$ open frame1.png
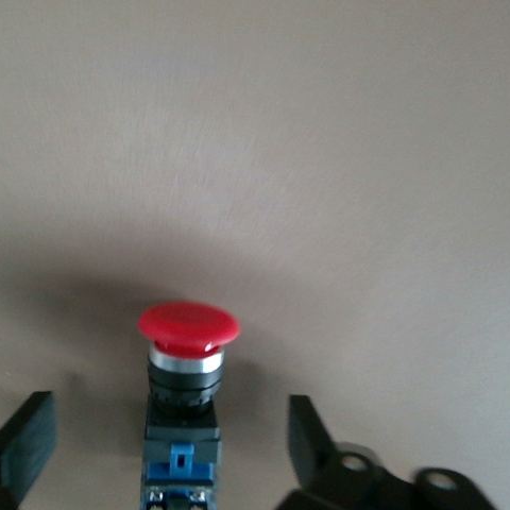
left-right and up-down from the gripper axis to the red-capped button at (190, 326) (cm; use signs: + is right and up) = (0.6, 3.3)
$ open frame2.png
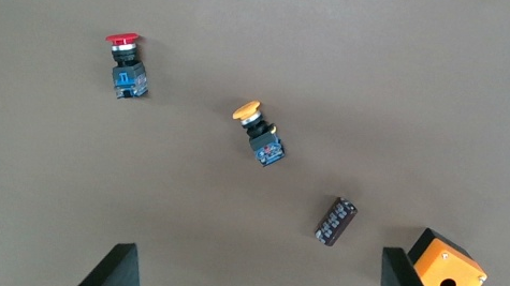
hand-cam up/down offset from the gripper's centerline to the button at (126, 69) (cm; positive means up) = 6.5
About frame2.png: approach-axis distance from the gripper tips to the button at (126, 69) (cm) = 35.5
